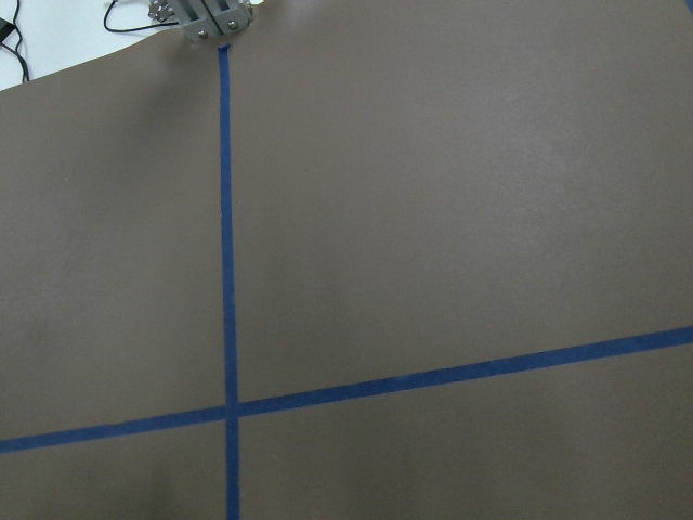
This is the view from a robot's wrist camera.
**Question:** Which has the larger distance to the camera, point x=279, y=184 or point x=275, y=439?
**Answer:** Point x=279, y=184.

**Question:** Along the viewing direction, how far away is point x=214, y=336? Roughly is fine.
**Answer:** 39 cm.

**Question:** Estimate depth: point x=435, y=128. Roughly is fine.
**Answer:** 41 cm.

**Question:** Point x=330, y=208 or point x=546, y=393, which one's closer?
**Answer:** Point x=546, y=393.

